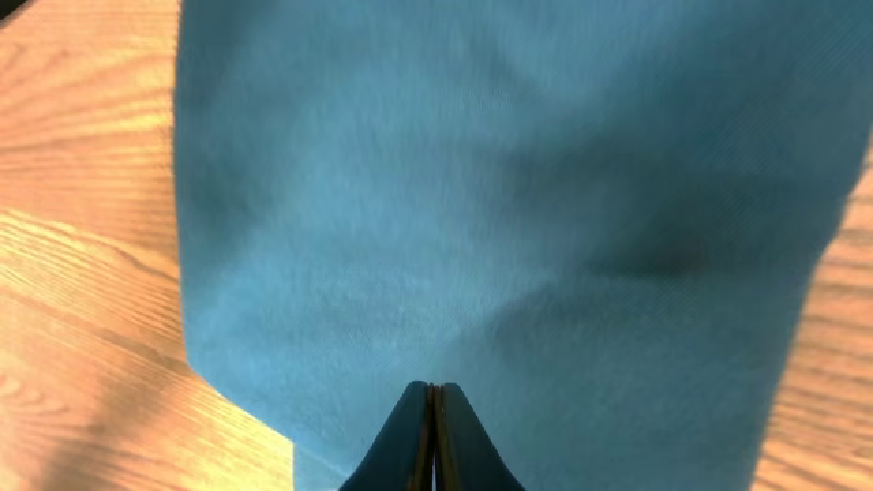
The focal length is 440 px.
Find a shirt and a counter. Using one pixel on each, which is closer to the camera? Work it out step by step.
Shirt: pixel (519, 205), depth: about 16.5 cm
Counter: pixel (82, 300), depth: about 32.8 cm
Depths: 16.5 < 32.8
Closer: shirt
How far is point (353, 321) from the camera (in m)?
0.21
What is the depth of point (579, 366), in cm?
17.0
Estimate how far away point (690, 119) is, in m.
0.14
